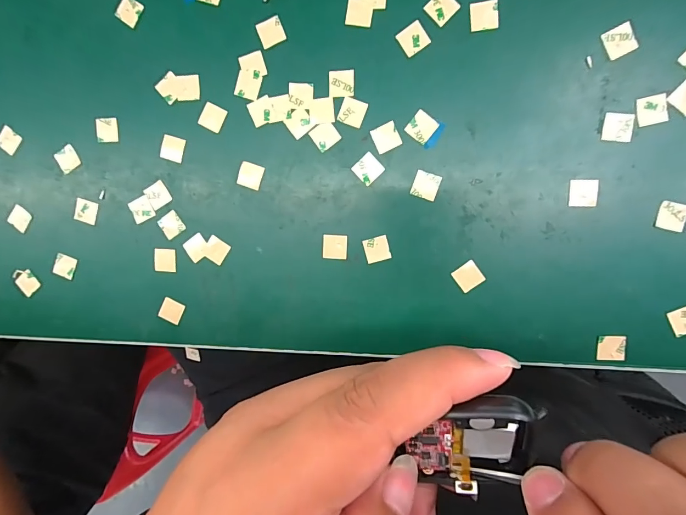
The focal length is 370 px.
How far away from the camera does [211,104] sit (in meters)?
0.24

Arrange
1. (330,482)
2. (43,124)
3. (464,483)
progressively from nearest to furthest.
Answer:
(330,482)
(464,483)
(43,124)

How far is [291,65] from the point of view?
231 mm

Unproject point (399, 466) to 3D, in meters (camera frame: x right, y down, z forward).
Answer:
(0.018, 0.067, 0.119)

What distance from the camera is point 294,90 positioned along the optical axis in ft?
0.76

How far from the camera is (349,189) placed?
23.6cm

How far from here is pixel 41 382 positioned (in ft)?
1.65

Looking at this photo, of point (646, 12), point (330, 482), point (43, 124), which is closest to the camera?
point (330, 482)

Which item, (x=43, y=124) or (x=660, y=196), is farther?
(x=43, y=124)

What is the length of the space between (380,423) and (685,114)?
245 mm

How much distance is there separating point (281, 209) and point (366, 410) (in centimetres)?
17.0

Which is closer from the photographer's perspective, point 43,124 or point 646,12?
point 646,12

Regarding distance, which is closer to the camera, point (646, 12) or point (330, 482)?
point (330, 482)

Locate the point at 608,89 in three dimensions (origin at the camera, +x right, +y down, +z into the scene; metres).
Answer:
(0.151, -0.095, 0.212)

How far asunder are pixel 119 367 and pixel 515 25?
640 millimetres

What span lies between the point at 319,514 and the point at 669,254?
0.24 meters

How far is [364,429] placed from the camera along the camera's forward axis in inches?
3.67

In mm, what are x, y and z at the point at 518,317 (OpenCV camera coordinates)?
(109, 37, 231)

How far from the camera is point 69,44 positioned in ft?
0.81

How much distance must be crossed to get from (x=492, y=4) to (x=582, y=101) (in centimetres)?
7.6

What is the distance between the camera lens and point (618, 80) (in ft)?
0.69

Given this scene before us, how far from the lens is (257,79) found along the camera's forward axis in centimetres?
23.5

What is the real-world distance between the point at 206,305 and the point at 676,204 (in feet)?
0.97
